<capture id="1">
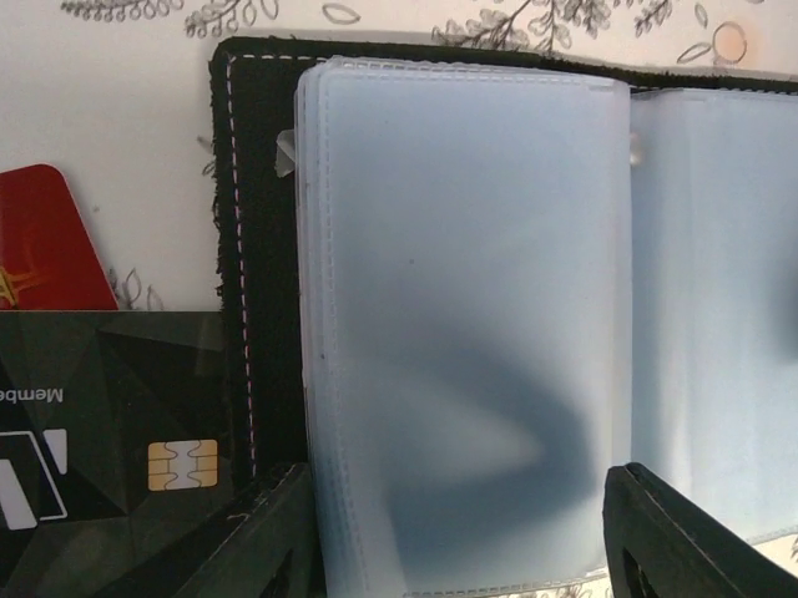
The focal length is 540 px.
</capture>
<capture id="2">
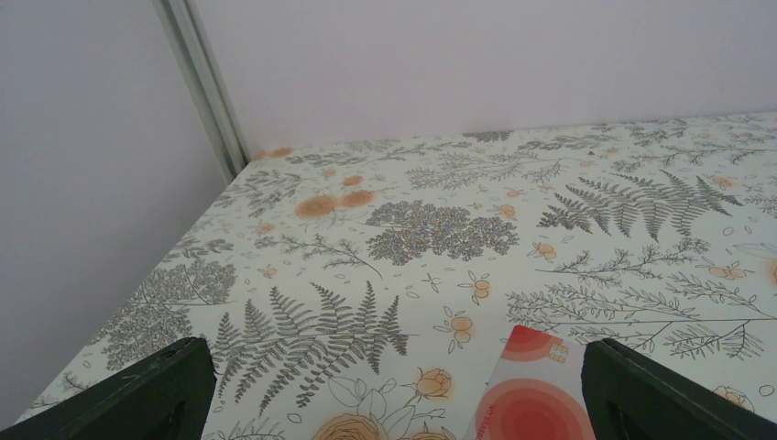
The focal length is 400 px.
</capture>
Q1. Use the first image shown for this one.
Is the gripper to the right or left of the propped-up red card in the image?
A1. right

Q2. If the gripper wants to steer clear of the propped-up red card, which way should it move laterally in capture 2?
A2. left

